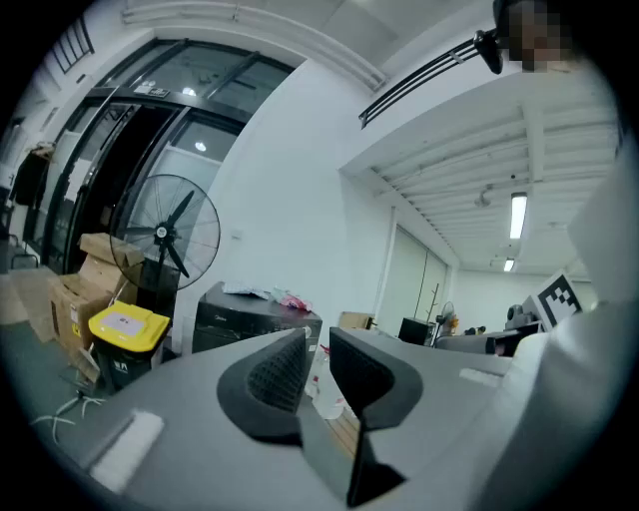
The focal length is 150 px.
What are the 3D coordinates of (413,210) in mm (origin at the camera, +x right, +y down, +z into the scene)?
(1736, -832, 2448)

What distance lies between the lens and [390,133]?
103.0 centimetres

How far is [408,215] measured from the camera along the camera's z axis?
2.429 meters

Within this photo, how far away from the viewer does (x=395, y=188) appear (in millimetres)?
2055

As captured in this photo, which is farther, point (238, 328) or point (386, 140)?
point (386, 140)

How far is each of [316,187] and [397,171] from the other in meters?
1.203

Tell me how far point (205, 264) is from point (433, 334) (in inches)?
110.32

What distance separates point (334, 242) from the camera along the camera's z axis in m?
1.665

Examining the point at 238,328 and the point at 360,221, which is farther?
the point at 360,221

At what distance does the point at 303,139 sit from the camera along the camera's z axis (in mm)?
1436

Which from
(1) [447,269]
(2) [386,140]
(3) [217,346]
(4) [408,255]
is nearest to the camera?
(3) [217,346]

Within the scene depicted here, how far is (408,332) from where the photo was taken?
1.796m

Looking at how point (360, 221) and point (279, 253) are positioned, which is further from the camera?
point (360, 221)

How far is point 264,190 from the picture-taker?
1.277 metres

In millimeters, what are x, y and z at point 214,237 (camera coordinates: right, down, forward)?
(-728, -126, 917)

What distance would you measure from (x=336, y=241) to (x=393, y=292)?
1.674 m

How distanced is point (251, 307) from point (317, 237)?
1063 millimetres

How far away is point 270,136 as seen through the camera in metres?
1.260

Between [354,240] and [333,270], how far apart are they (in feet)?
1.572

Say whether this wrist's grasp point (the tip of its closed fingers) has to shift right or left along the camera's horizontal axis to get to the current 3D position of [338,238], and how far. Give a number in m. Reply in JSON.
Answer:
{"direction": "right", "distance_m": 0.214}

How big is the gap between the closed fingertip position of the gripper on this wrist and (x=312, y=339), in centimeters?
69.0

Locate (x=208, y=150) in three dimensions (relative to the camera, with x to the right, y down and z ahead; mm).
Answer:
(-1243, -1177, 1251)

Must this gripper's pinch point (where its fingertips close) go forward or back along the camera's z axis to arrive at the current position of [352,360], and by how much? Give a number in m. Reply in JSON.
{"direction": "back", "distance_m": 0.025}

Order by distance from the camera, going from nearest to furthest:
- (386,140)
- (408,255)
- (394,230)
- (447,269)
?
(386,140) → (394,230) → (408,255) → (447,269)

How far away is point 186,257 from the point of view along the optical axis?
82.1cm

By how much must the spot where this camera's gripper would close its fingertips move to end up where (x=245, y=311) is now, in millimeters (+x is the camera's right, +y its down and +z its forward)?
(-311, 179, 448)

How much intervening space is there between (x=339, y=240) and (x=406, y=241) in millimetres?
1810
